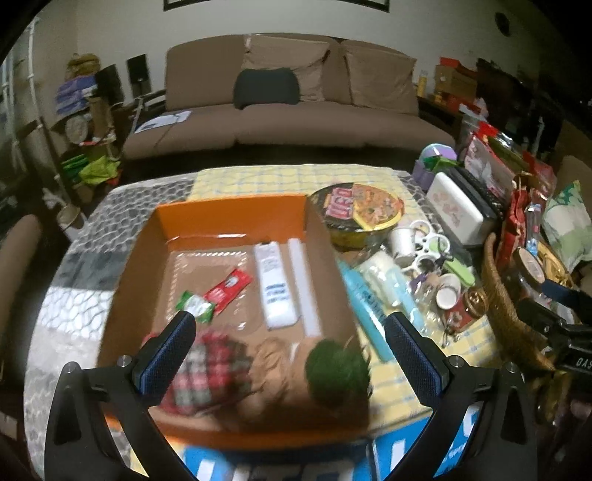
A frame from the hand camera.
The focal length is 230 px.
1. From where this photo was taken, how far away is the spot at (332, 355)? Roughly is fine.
165 millimetres
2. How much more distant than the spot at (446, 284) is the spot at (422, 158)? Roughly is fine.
238 millimetres
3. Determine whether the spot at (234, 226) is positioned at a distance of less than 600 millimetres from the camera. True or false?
true
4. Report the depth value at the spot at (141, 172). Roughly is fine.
980 millimetres
